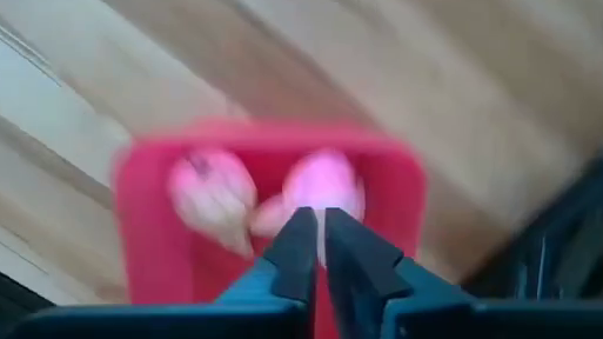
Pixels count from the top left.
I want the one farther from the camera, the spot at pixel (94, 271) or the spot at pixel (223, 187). The spot at pixel (94, 271)
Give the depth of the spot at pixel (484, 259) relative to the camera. 24.5 cm
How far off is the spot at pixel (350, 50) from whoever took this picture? 20.0 cm
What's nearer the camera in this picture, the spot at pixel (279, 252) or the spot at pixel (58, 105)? The spot at pixel (279, 252)
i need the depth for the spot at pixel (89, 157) 21.7 cm
